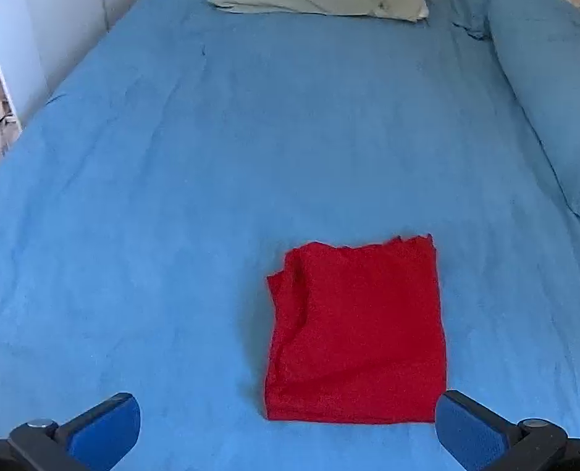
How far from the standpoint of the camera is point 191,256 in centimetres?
68.2

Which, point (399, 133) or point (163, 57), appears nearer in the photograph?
point (399, 133)

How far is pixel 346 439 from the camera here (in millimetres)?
482

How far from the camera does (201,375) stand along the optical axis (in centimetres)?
54.9

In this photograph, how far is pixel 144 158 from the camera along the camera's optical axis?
82.7 centimetres

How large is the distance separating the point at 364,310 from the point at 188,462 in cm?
29.1

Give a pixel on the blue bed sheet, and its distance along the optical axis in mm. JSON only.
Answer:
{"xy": [182, 210], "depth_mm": 746}

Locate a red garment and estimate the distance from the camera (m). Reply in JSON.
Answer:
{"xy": [355, 333], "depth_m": 0.565}

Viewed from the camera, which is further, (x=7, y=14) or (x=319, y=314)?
(x=7, y=14)

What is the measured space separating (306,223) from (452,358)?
308 millimetres

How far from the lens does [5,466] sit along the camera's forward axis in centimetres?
7.6

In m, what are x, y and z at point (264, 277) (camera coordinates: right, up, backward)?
(-0.038, -0.060, -0.659)

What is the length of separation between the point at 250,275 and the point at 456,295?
0.31 m

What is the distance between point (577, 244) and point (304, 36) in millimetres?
849

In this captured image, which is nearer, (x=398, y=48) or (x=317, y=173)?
(x=317, y=173)

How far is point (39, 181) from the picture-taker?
30.39 inches

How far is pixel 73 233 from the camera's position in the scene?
707 millimetres

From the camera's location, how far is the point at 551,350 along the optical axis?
0.59 m

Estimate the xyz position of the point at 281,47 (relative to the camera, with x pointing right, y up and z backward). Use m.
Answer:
(-0.021, 0.485, -1.115)
